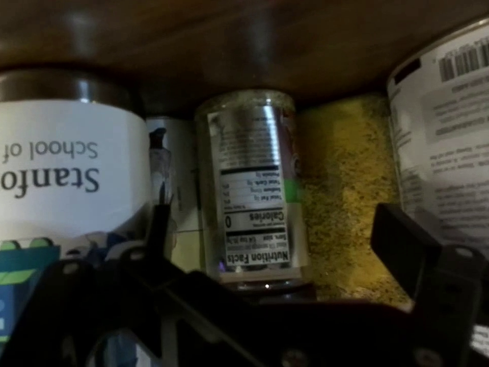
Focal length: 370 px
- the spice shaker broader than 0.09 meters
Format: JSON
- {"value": false}
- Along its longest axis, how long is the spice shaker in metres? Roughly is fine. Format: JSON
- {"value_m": 0.10}
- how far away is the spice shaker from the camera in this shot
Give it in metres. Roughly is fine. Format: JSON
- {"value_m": 0.18}
